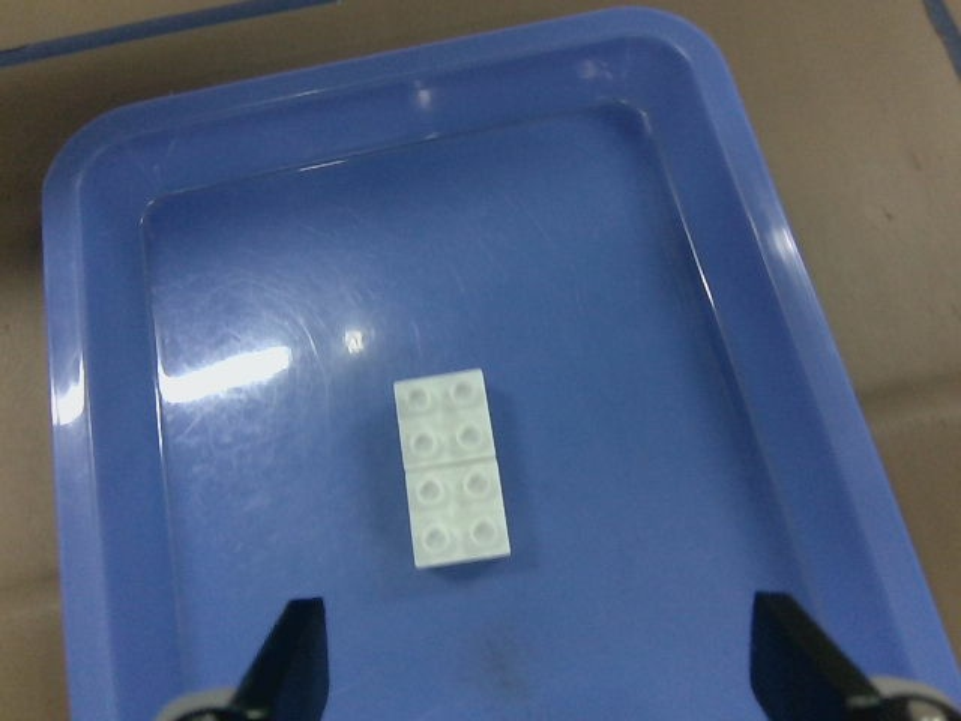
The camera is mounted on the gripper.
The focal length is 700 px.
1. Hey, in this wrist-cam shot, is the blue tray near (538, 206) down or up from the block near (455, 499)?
Up
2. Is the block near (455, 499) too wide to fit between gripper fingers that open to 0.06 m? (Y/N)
N
